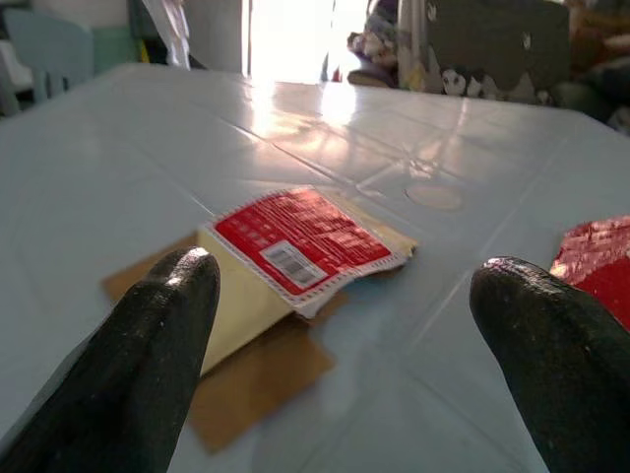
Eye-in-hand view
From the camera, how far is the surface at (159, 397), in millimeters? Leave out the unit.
67
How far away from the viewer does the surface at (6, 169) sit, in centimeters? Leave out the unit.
29.4
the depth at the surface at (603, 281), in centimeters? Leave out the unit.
20.1
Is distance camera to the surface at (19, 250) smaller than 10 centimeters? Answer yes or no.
no
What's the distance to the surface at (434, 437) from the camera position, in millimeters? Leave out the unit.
153
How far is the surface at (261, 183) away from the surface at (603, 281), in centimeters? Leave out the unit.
23.4
